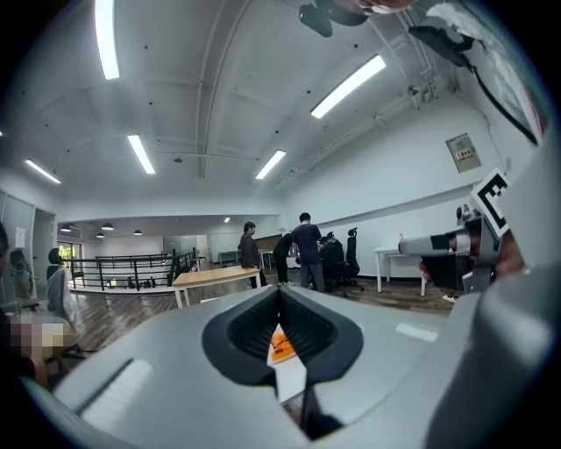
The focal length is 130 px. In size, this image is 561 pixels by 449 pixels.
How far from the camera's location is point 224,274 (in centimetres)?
166.8

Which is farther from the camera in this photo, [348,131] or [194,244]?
[194,244]

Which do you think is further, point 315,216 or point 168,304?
point 315,216

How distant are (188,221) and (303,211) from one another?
4085 mm

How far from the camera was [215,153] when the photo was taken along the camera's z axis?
2.618m

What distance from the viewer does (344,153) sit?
2439 millimetres

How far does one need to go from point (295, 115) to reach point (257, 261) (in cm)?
258.1

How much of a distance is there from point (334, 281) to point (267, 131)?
10.817ft

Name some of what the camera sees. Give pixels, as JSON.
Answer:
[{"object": "white table", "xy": [292, 381]}, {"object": "orange tissue box", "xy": [281, 345]}]

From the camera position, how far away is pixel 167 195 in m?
2.794

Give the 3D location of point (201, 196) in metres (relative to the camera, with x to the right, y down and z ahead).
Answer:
(-2.075, -0.745, 3.241)

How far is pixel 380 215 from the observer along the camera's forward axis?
2.044 metres

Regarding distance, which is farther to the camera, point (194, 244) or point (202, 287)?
point (194, 244)

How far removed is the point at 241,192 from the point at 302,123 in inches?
99.54

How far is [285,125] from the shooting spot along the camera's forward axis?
214.6cm

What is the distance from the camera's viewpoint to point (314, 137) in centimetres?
239.2

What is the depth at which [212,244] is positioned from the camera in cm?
449.8

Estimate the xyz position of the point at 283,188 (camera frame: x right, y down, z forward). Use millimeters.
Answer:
(194, -1196, 4350)
